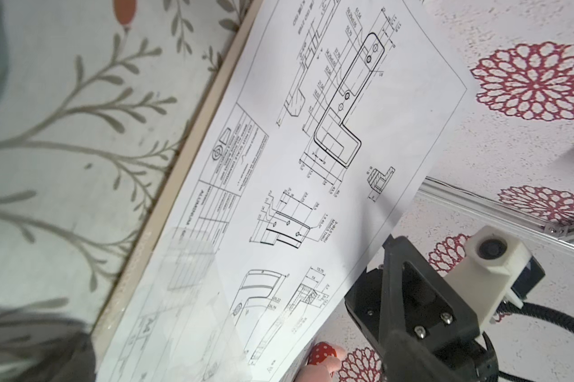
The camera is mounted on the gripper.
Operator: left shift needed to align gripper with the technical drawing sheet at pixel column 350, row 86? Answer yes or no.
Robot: no
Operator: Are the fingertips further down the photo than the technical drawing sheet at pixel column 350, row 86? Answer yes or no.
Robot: Yes.
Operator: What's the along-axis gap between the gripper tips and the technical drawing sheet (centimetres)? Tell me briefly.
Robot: Around 12.6 cm to go.
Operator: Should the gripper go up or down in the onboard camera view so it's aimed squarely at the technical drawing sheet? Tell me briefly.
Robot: Up, as the camera sees it.
